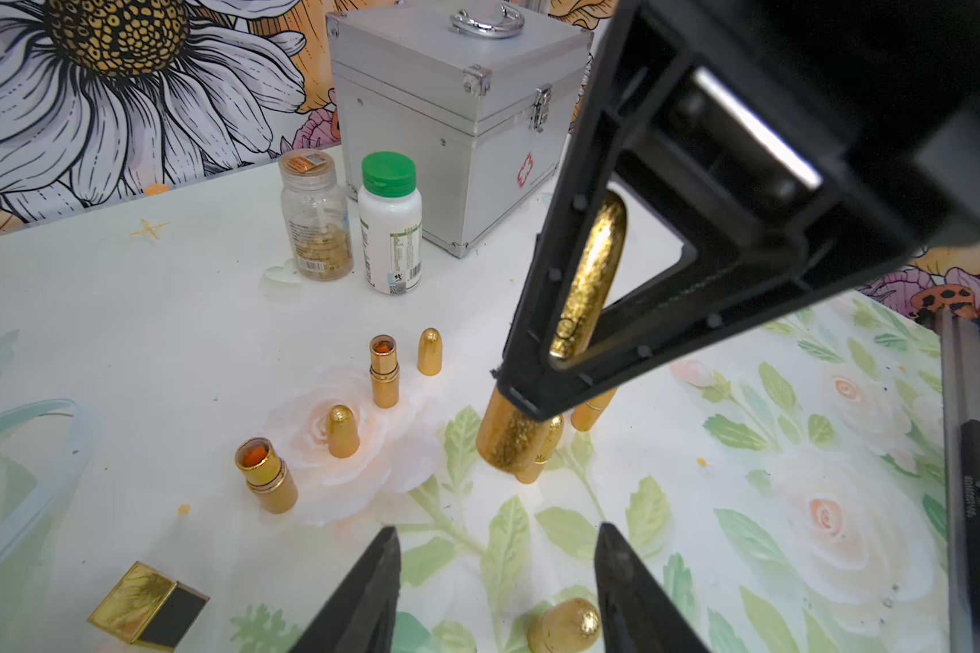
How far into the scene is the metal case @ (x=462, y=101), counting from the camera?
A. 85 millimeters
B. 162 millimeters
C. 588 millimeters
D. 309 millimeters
D.
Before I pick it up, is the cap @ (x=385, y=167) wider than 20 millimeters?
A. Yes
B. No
A.
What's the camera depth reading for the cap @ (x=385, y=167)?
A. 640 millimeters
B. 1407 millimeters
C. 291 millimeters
C.
